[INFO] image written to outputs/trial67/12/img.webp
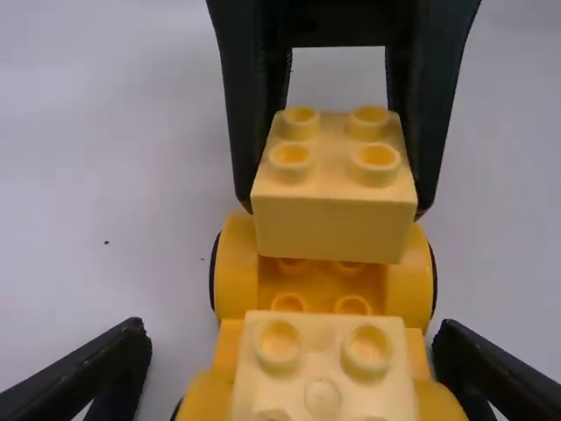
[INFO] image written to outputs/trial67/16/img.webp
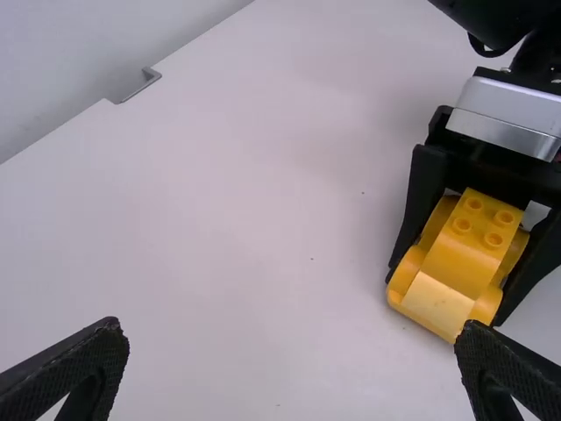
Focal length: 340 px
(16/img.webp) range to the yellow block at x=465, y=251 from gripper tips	12.6 cm
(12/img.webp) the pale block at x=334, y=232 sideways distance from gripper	right 0.9 cm
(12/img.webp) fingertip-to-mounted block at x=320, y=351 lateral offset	right 0.6 cm
